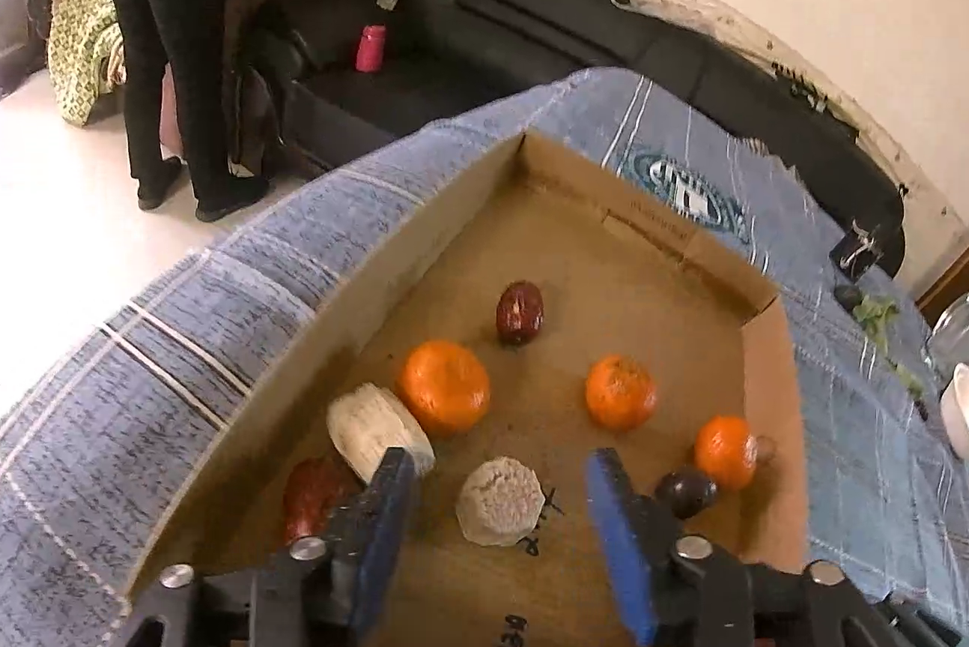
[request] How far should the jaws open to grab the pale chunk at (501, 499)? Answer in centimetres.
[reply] 2.7 cm
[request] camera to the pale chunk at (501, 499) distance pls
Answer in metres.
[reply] 0.141 m
